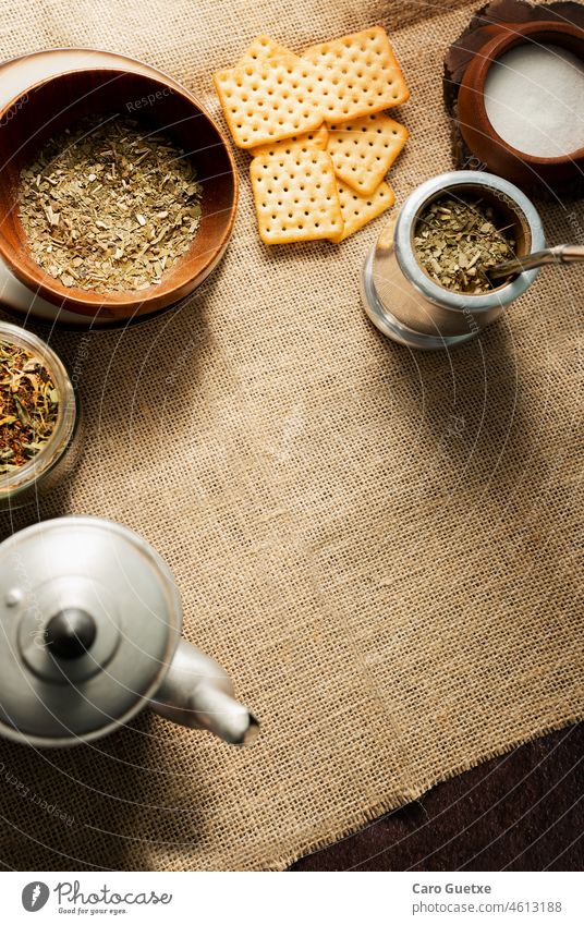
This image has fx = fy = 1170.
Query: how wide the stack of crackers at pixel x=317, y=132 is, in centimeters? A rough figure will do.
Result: 11 cm
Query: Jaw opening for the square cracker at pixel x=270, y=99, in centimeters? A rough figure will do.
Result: 5 cm
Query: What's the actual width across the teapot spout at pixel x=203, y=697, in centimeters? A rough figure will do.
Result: 3 cm
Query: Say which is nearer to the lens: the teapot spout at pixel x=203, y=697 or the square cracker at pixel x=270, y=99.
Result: The teapot spout
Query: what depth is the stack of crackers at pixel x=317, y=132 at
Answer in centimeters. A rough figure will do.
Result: 64 cm
